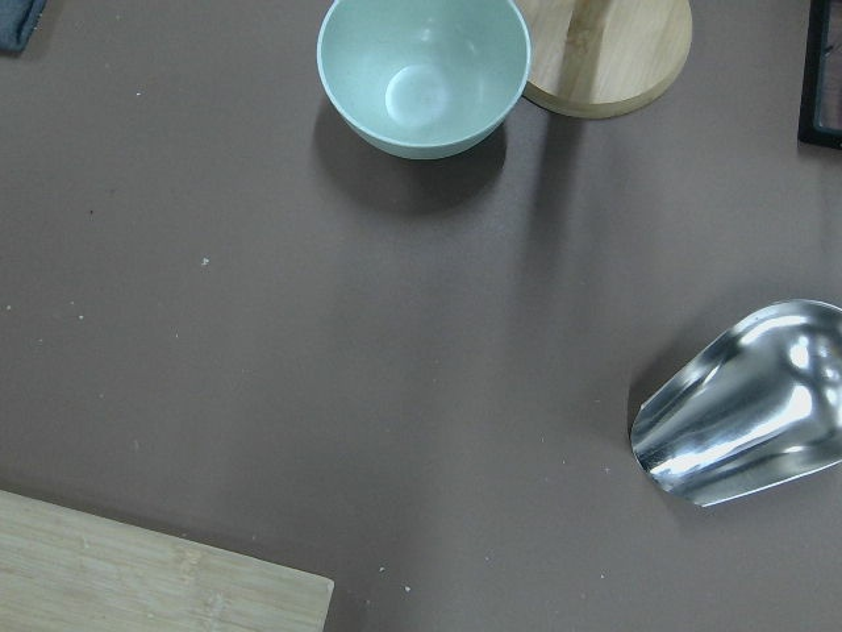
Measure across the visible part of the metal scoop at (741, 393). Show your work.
Actual size ≈ 9.1 cm
Edge pixels: (722, 335), (772, 485)
Apparent size = √((772 - 722)² + (485 - 335)²) = 158 px
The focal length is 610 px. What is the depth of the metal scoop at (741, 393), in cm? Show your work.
Depth = focal length × actual size / apparent size = 610 × 9.1 / 158 = 35.1 cm
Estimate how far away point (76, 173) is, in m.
0.425
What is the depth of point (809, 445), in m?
0.356
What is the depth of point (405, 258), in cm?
40.8
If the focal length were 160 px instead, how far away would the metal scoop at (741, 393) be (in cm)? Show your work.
Depth = focal length × actual size / apparent size = 160 × 9.1 / 158 = 9.2 cm
